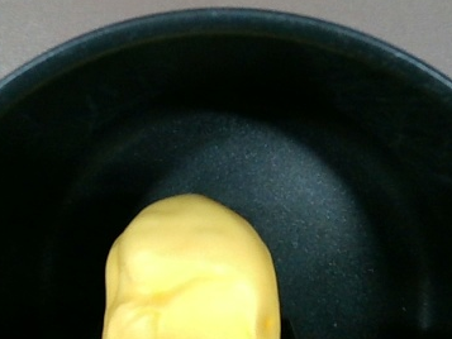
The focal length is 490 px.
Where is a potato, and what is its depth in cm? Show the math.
Pixel: (190, 323)
Opposite edges: (103, 331), (280, 331)
Size in the image = 280 − 103 = 177 px
Actual size ≈ 4.7 cm
Distance = focal length × actual size ÷ size in the image = 490 × 4.7 ÷ 177 = 13.0 cm
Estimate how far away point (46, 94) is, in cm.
11.7
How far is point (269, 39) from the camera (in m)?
0.108
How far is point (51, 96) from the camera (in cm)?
12.1
